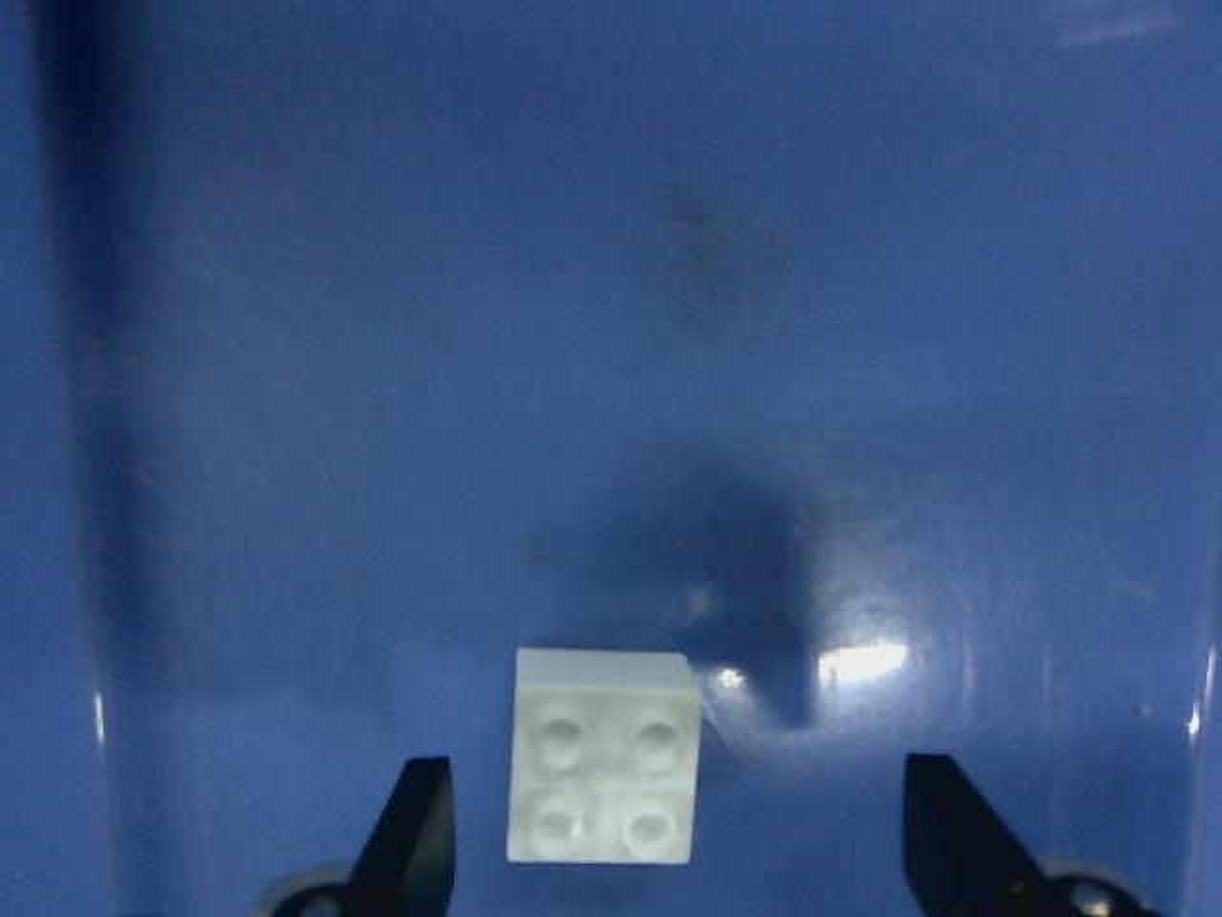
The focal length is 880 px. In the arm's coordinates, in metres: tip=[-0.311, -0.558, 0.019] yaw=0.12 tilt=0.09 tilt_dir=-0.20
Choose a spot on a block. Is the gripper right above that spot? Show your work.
Block: at (604, 721)
Where the gripper would land: (683, 777)
Error right in the image ≈ -0.014 m
Error up in the image ≈ 0.012 m
Image right, in the arm's axes = (cos(yaw), sin(yaw)) = (cos(0.12), sin(0.12)) = (0.993, 0.120)
Image up, in the arm's axes = (-sin(yaw), cos(yaw)) = (-0.120, 0.993)
Move = error right × image right + error up × image up = -0.014 × (0.993, 0.120) + 0.012 × (-0.120, 0.993) = (-0.015, 0.010) m
Goal = tip + move = (-0.311, -0.558) + (-0.015, 0.010) = (-0.326, -0.548) m
Length of the move = √((-0.015)² + 0.010²) = 0.018 m
Lined up (within 0.02 m)? 0.018 < 0.02, so yes
